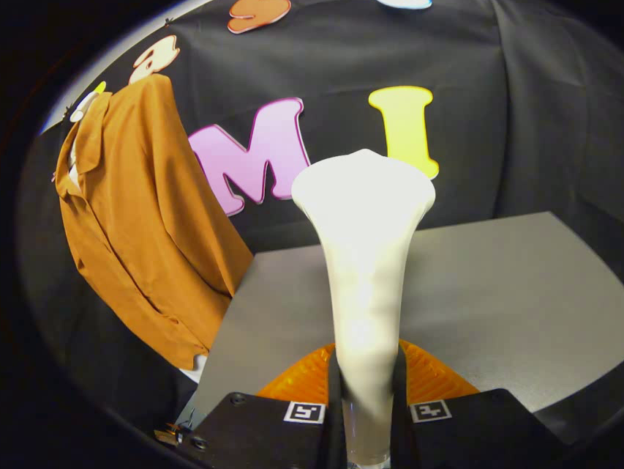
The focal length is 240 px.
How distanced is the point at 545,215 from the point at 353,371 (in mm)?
417

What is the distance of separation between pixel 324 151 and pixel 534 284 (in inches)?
22.34

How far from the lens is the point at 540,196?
1.474 feet

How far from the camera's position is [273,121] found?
0.565 meters

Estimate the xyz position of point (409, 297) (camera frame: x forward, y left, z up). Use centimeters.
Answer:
(23.7, -10.4, -8.0)

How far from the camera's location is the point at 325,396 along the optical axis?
77mm

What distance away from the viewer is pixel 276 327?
261 mm

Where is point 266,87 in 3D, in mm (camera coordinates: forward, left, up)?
(506, 146, 431)

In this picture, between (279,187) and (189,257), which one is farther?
(279,187)

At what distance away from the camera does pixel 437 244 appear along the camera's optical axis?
0.979 feet

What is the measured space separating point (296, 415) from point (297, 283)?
26.1 centimetres

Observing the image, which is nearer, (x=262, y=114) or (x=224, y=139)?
(x=262, y=114)

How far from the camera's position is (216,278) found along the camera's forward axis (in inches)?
12.68

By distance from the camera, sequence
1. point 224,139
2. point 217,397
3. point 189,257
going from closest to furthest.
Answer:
point 217,397 → point 189,257 → point 224,139

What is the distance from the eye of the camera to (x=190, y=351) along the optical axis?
37.6 cm

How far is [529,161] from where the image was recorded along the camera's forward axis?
440 millimetres

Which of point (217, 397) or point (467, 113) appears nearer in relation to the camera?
point (217, 397)

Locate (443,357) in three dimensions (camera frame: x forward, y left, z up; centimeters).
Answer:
(16.0, -10.9, -12.7)

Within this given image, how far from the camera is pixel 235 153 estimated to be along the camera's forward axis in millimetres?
636

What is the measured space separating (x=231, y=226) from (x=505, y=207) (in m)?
0.766

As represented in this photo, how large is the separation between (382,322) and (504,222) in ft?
1.063

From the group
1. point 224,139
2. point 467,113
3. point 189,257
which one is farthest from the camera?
point 224,139

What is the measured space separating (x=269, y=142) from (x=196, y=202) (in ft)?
1.338
